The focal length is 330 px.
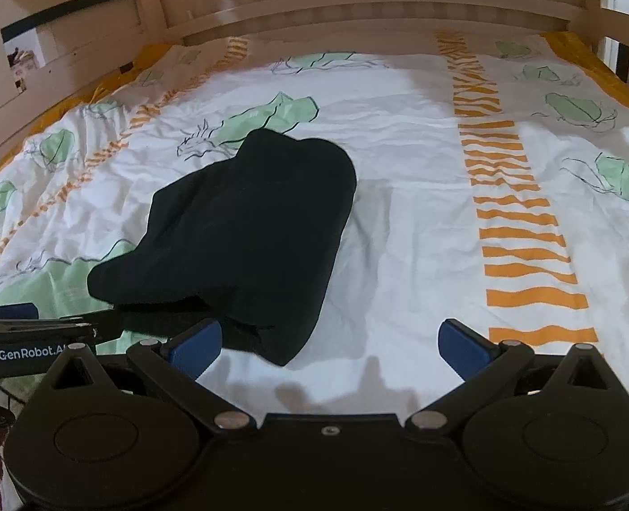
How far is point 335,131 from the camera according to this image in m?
0.518

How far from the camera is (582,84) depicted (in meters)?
0.524

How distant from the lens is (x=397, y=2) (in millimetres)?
952

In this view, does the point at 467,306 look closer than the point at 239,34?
Yes

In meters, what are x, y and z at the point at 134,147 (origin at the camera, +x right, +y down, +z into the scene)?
(-0.415, -0.243, 0.657)

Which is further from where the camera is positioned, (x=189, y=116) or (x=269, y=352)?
(x=189, y=116)

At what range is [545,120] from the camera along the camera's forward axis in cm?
44.0

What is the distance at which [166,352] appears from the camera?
0.302 ft

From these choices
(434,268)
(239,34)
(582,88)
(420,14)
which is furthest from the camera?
(239,34)

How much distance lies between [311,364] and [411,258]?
130 mm

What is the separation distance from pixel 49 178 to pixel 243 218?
27.75 inches

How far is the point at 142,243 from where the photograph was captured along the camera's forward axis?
0.308 metres

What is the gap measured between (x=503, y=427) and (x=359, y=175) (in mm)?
381

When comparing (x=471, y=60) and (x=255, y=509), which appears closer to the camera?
(x=255, y=509)

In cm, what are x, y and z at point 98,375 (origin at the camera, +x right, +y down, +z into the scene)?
(-5.3, 2.9, 6.5)

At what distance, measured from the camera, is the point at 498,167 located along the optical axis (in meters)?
0.373

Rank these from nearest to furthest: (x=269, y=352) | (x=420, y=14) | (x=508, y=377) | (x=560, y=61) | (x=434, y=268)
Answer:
1. (x=508, y=377)
2. (x=269, y=352)
3. (x=434, y=268)
4. (x=560, y=61)
5. (x=420, y=14)

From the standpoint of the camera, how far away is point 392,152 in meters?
0.438

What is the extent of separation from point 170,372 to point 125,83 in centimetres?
132.5

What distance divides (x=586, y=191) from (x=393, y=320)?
0.998 feet

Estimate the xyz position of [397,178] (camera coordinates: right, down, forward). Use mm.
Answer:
(99, -92, 387)

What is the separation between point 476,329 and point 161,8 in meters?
1.729

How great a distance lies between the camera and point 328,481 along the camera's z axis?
1.71 inches
